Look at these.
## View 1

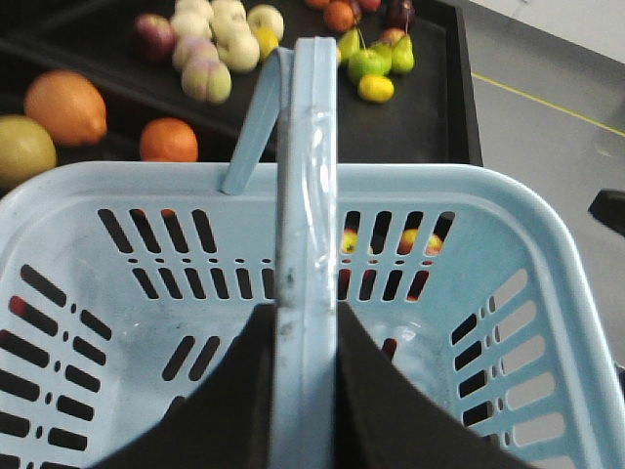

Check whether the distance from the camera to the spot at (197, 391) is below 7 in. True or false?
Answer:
true
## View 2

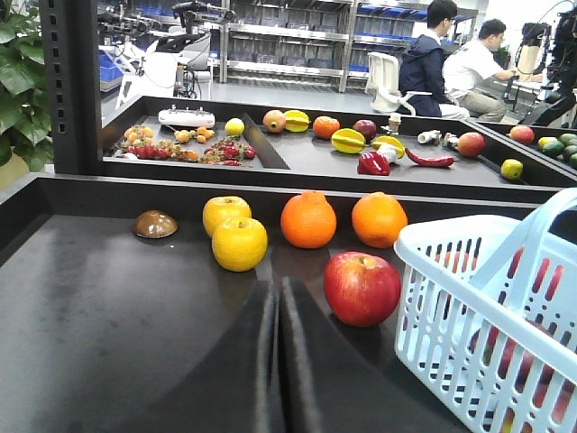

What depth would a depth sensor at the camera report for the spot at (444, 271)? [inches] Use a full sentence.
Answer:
Looking through the camera, the spot at (444, 271) is about 16.3 in away.
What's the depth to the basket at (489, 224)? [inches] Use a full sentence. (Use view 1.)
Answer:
The distance between the camera and the basket at (489, 224) comes out to 9.9 in.
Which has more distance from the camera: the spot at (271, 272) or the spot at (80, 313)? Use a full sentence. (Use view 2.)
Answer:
Of the spot at (80, 313) and the spot at (271, 272), the one with the larger depth is the spot at (271, 272).
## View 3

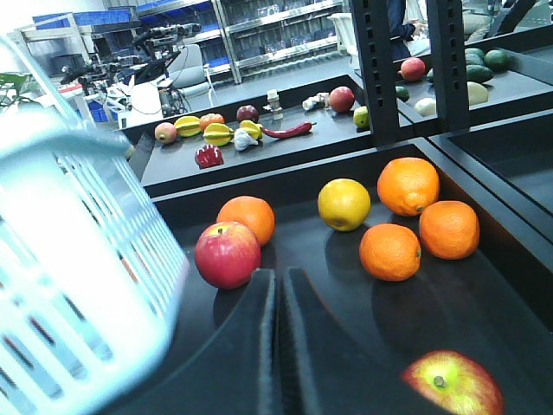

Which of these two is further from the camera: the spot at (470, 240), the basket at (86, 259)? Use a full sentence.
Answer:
Of the spot at (470, 240) and the basket at (86, 259), the more remote from the camera is the spot at (470, 240).
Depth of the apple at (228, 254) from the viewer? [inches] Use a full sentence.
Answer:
The camera is separated from the apple at (228, 254) by 23.3 in.
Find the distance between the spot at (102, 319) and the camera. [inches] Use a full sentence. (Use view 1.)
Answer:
The spot at (102, 319) sits 12.5 in from the camera.
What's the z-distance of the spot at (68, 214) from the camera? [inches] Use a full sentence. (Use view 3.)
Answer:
The depth at the spot at (68, 214) is 10.1 in.
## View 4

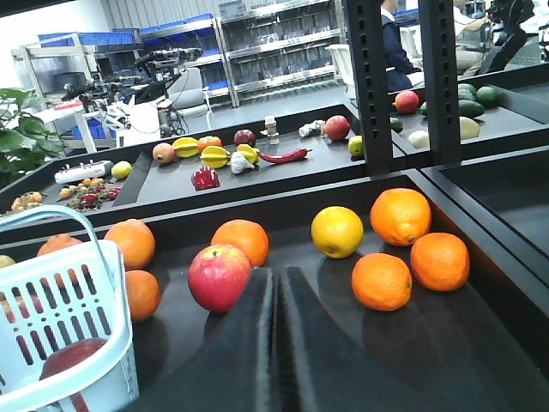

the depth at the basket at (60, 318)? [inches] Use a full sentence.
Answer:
The camera sees the basket at (60, 318) at a depth of 21.9 in.
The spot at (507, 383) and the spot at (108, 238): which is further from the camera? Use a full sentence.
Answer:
Of the spot at (507, 383) and the spot at (108, 238), the one with the larger depth is the spot at (108, 238).
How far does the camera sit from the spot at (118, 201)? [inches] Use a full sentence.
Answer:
From where the picture was taken, the spot at (118, 201) is about 46.3 in away.
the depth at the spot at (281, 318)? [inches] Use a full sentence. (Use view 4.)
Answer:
From where the picture was taken, the spot at (281, 318) is about 4.0 in away.
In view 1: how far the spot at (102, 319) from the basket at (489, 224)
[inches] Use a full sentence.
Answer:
The distance from the spot at (102, 319) to the basket at (489, 224) is 9.8 in.
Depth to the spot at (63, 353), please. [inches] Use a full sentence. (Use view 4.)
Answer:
Looking through the camera, the spot at (63, 353) is about 19.0 in away.
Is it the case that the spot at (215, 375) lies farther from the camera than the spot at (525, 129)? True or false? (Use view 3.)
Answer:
false
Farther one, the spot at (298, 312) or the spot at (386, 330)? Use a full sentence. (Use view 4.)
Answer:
Measured from the camera, the farther of the spot at (298, 312) and the spot at (386, 330) is the spot at (386, 330).
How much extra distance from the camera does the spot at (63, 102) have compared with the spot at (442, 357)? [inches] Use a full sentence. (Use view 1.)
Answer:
Taking the spot at (442, 357) as the reference, the spot at (63, 102) is farther away by 10.8 in.
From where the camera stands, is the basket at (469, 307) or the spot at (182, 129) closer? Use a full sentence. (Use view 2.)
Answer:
Depth-wise, of the basket at (469, 307) and the spot at (182, 129), the nearer is the basket at (469, 307).
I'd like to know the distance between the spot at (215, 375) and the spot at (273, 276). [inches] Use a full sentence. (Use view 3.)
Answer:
The spot at (215, 375) and the spot at (273, 276) are 1.9 in apart.
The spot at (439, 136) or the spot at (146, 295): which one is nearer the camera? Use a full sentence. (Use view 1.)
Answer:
Comparing how far the spot at (439, 136) and the spot at (146, 295) are from the camera, the nearer is the spot at (146, 295).
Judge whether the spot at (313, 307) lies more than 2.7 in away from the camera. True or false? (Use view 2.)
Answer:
true
